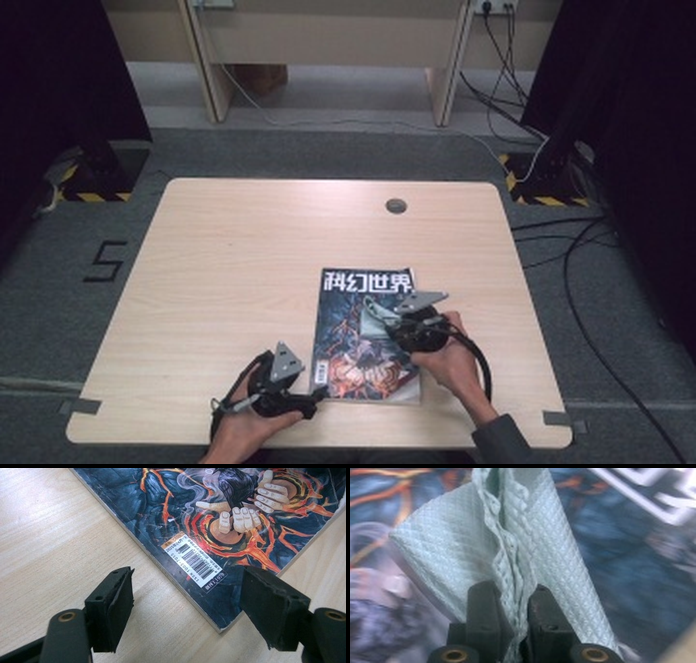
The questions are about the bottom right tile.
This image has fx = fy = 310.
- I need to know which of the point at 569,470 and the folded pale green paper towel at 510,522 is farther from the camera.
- The point at 569,470.
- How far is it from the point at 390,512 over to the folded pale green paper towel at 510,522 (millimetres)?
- 68 millimetres.
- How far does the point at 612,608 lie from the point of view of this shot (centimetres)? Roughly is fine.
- 13 centimetres.
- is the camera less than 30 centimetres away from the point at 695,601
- Yes.
